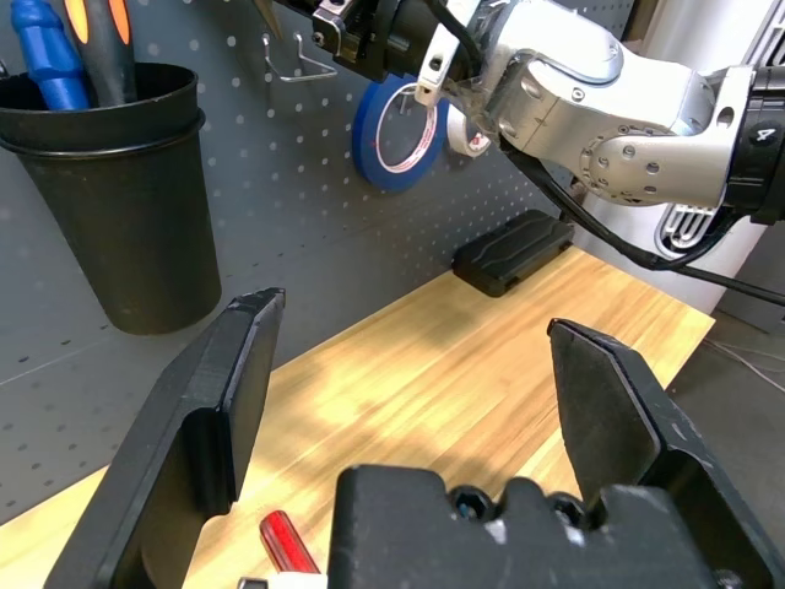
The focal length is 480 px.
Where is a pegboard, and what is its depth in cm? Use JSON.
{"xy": [301, 226], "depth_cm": 41.6}
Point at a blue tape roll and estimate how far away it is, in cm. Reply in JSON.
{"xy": [388, 177], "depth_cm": 44.5}
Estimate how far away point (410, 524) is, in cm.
5.8
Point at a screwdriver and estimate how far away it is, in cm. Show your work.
Position in the image: (99, 21)
Endpoints: (81, 55), (131, 43)
Apparent size = √((131 - 81)² + (55 - 43)²) = 51 px
True size ≈ 2.2 cm
Depth = focal length · true size / apparent size = 480 · 2.2 / 51 = 20.7 cm
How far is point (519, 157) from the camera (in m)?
0.265
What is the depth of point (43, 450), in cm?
34.3
